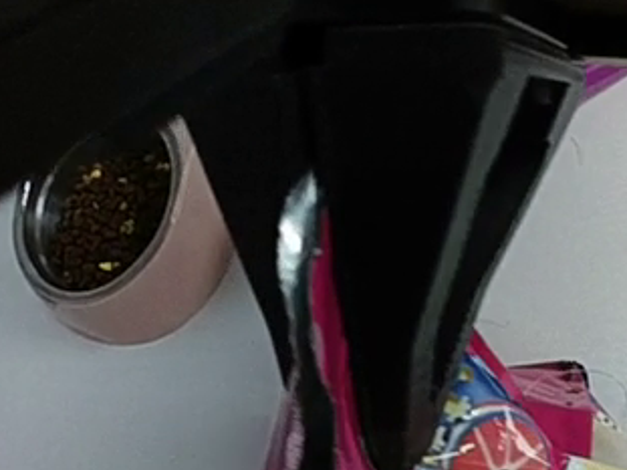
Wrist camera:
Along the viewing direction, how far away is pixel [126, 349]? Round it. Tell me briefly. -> Its depth is about 0.43 m.
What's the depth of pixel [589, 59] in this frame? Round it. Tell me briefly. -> It's about 0.11 m away.
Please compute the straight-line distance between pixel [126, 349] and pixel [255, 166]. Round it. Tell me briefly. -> About 0.36 m.
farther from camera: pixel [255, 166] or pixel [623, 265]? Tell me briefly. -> Pixel [623, 265] is further away.
